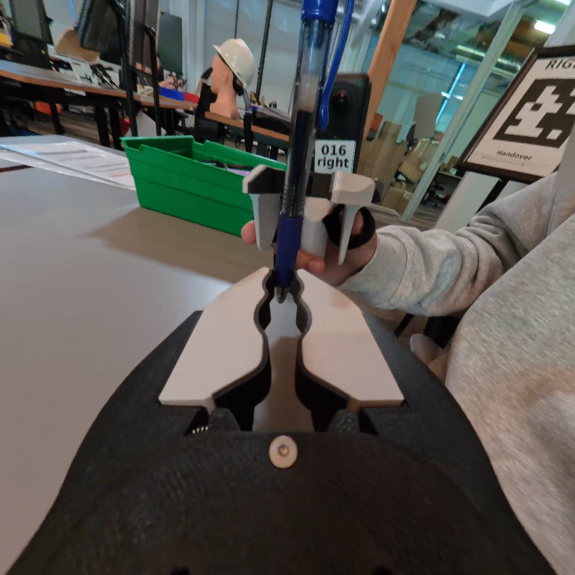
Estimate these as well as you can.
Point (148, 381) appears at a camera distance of 6.8 cm.
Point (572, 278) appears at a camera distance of 20.8 cm.
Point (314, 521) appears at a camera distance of 4.1 cm.
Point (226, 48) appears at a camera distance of 137.8 cm.
